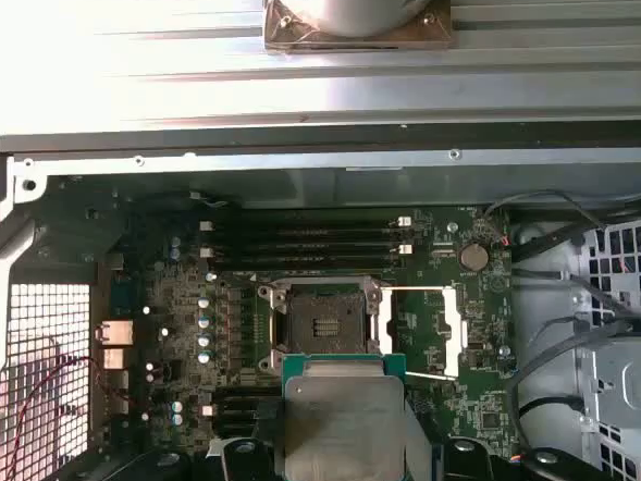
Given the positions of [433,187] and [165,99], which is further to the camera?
[165,99]

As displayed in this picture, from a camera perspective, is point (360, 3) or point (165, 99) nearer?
point (360, 3)

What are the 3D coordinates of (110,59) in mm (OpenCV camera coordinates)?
(-184, -159, 378)

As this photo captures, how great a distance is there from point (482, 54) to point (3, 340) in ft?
1.293

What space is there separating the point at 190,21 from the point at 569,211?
359 millimetres

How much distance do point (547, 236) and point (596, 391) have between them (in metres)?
0.134

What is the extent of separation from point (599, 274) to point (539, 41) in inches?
8.04

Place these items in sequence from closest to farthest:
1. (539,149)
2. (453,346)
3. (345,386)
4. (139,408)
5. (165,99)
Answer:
(345,386), (539,149), (453,346), (139,408), (165,99)

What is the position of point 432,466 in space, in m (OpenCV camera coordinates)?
(0.029, 0.058, 0.110)

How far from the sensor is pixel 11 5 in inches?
15.10

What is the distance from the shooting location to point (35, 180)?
192 mm

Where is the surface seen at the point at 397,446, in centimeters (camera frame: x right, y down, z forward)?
(2.8, 7.5, 15.4)

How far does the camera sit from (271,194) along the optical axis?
307 mm

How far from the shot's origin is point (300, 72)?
0.374 metres

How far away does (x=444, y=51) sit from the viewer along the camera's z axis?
37.2cm

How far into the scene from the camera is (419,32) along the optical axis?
1.193 feet

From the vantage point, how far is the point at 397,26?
0.362 metres

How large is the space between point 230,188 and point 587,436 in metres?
0.329

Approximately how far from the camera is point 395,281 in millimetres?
330

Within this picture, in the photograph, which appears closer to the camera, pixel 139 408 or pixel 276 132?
pixel 276 132

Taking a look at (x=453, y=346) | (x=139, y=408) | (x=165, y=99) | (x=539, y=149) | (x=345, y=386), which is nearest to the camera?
(x=345, y=386)

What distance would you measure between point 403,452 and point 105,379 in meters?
0.242

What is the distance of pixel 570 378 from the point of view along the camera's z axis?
1.091 ft
